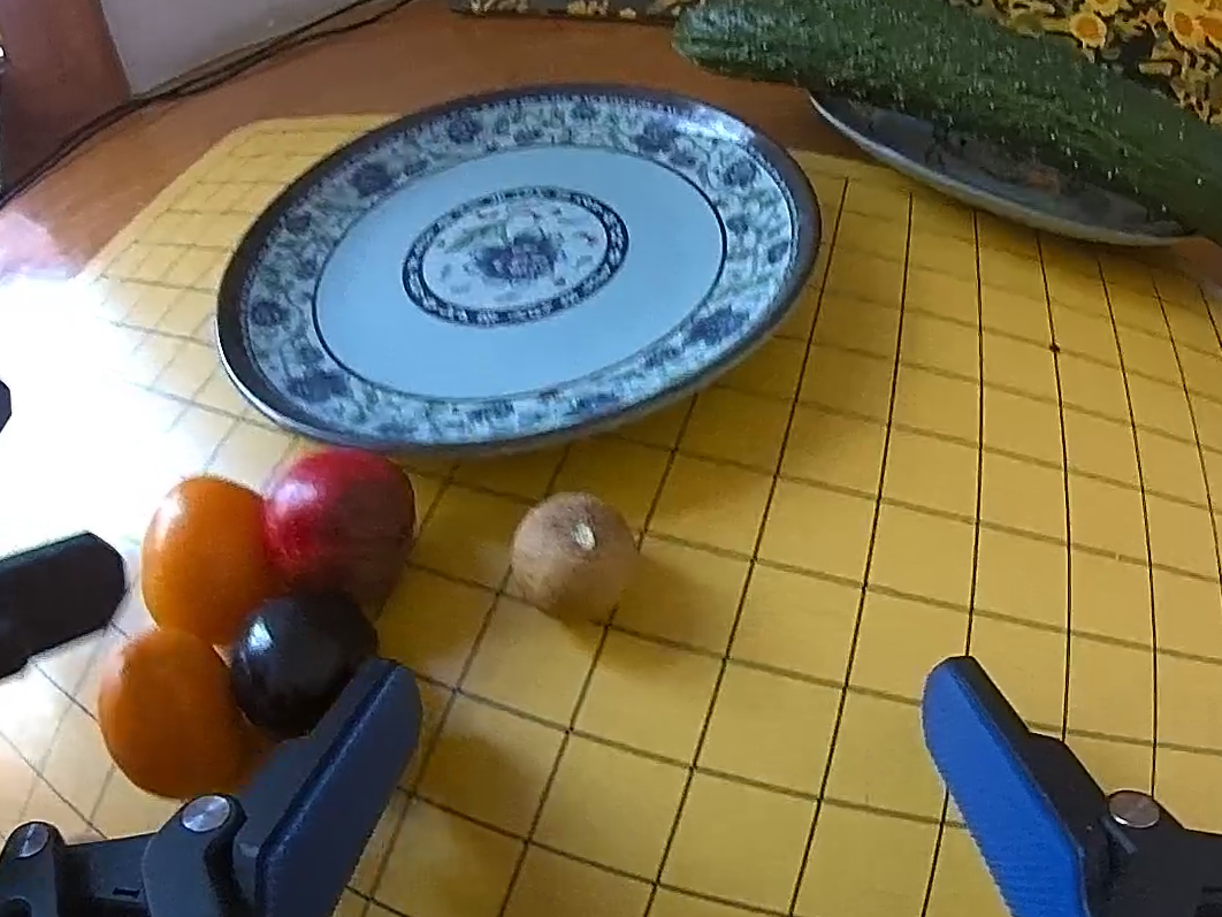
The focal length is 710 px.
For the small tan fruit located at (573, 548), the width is 0.9 in.
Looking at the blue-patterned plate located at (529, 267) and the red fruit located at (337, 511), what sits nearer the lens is the red fruit.
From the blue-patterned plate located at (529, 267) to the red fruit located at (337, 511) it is 4.0 in.
